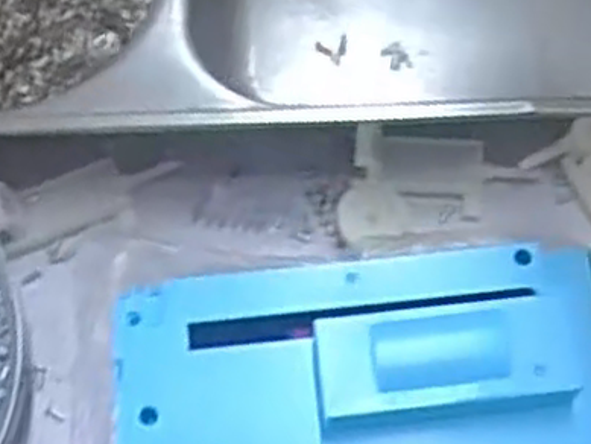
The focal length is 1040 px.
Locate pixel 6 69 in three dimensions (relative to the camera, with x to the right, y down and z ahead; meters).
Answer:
(-0.087, -0.046, 0.321)

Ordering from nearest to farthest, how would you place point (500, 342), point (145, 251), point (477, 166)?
point (500, 342) < point (145, 251) < point (477, 166)

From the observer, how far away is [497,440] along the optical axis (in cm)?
24.7

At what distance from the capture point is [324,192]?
334 mm

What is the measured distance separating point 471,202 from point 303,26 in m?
0.083

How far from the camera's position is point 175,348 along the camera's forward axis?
26.2cm

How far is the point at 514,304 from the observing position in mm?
244

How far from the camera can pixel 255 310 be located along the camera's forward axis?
26.4 cm

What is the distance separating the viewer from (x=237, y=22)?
345 mm

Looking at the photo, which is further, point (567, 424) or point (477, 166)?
point (477, 166)

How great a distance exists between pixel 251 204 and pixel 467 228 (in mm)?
69

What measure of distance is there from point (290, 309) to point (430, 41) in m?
0.128

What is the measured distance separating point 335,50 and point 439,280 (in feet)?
0.371

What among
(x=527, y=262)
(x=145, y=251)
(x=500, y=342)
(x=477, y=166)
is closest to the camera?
(x=500, y=342)

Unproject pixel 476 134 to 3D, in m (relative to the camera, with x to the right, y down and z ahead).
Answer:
(0.058, -0.028, 0.330)

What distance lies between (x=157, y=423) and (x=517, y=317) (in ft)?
0.296

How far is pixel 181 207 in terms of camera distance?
1.098 feet

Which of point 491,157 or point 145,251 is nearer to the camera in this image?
point 145,251

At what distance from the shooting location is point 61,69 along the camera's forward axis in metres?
0.323

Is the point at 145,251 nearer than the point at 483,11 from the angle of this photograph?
Yes

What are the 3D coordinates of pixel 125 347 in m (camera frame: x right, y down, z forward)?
(-0.043, 0.032, 0.269)

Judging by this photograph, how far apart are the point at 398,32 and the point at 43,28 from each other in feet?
0.378

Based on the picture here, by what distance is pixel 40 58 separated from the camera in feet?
1.063
